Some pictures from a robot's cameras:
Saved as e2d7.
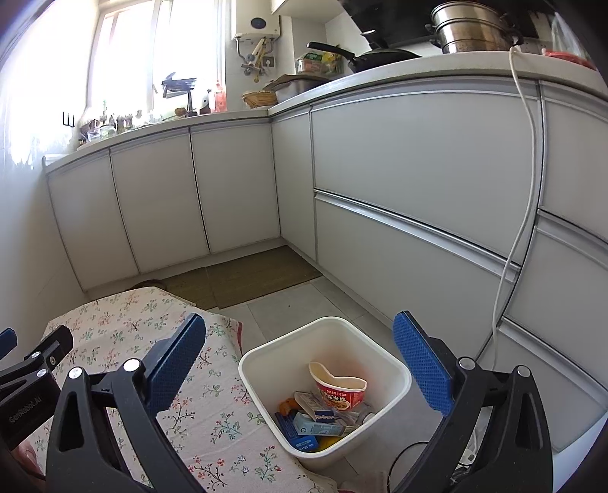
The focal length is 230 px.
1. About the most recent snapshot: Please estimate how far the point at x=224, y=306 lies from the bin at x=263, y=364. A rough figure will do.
Somewhere around 571 mm.
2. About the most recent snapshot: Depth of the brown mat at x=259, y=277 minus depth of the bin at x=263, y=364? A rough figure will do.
711 mm more distance.
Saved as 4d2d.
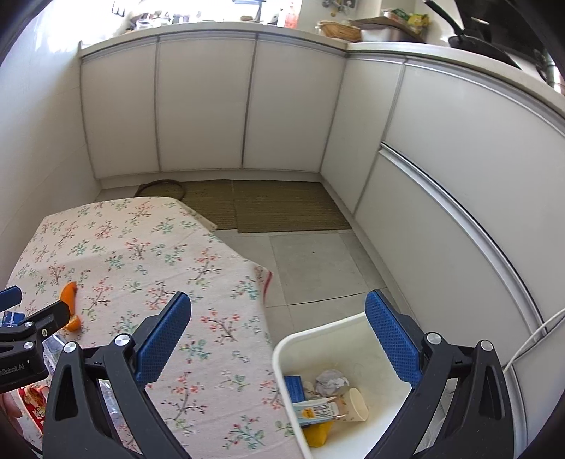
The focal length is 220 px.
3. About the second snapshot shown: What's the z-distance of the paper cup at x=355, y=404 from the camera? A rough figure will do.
Estimated at 333 mm.
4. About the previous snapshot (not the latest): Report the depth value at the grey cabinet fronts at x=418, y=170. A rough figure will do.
About 439 mm.
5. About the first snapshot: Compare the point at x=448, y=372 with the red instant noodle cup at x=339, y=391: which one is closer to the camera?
Closer: the point at x=448, y=372
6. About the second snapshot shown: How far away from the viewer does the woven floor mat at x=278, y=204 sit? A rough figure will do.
It's 966 mm away.
